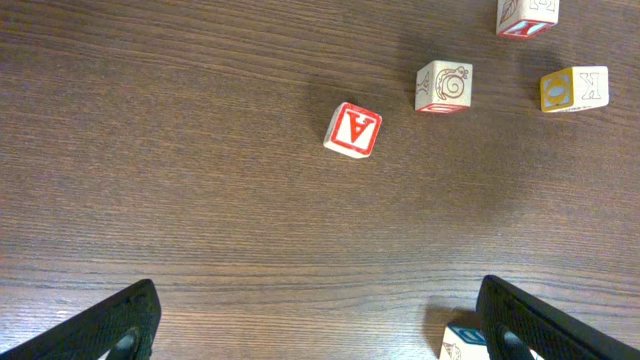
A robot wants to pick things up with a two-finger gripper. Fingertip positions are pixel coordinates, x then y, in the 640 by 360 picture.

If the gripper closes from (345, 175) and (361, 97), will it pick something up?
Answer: Yes

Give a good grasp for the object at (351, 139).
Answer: [[313, 121], [379, 146]]

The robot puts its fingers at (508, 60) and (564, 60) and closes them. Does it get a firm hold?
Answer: No

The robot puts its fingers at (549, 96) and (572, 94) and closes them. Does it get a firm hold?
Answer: No

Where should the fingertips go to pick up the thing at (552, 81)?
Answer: [[558, 61], [565, 129]]

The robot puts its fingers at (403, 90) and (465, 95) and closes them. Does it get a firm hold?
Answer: Yes

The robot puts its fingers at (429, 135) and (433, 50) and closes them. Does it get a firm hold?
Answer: Yes

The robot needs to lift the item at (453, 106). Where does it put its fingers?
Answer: [[421, 52], [444, 134]]

